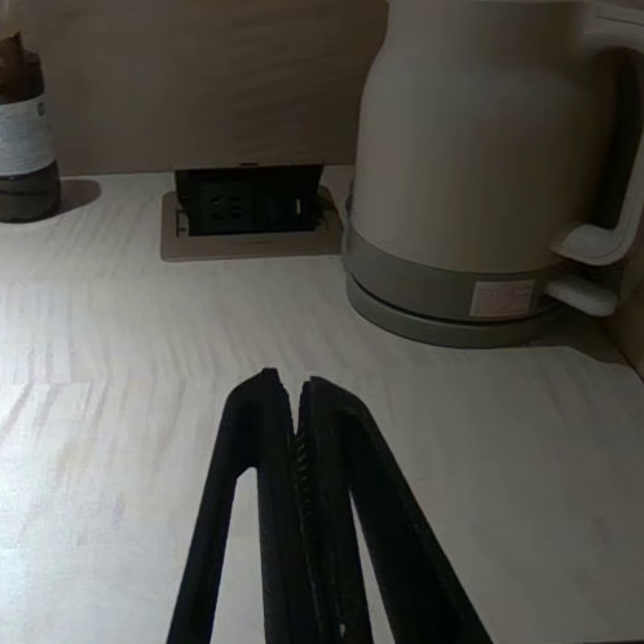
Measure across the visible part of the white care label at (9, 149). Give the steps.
Real span ≈ 5.2 cm
Edge pixels: (4, 104), (13, 177)
Span in pixels = √((13 − 4)² + (177 − 104)²) = 74 px
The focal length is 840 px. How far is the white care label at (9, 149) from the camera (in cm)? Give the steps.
Distance from the camera = focal length × real span / span in pixels = 840 × 5.2 / 74 = 59.0 cm
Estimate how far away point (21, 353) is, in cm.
50.6
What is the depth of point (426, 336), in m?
0.500
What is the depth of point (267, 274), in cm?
57.8
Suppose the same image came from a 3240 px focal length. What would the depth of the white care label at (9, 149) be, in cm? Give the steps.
Distance from the camera = focal length × real span / span in pixels = 3240 × 5.2 / 74 = 227.7 cm
